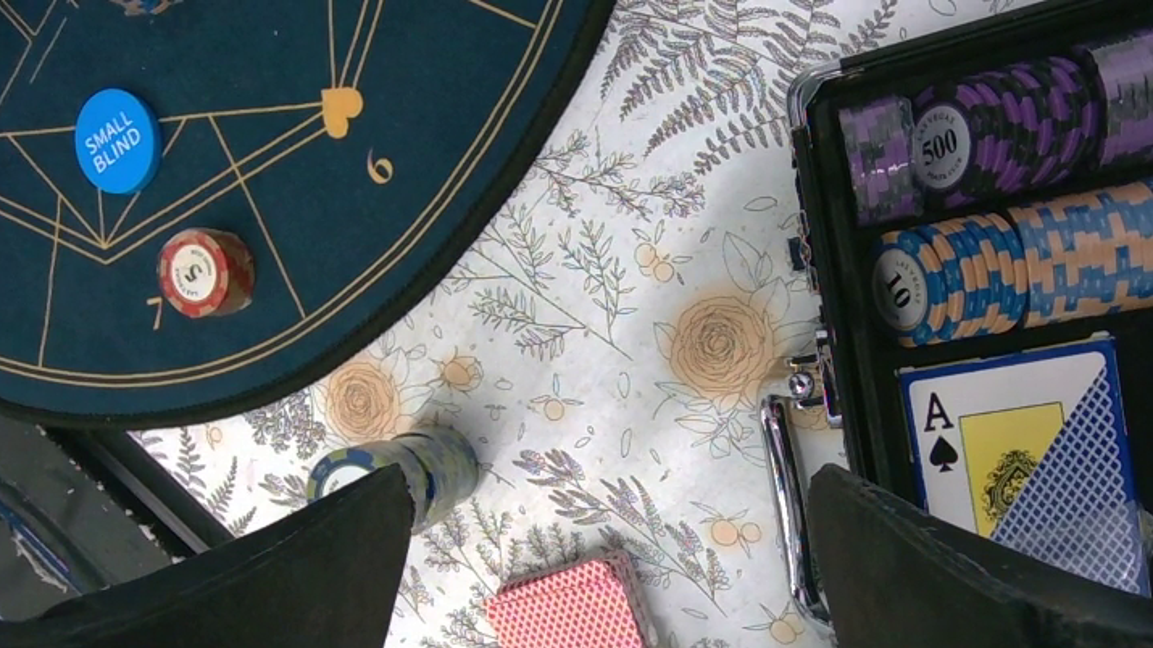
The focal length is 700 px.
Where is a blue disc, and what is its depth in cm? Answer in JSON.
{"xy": [118, 145], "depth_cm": 34.2}
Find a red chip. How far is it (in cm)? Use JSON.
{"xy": [203, 258], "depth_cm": 32.2}
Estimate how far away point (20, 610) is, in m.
0.41
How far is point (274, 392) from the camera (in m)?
0.34
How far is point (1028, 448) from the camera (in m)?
0.23
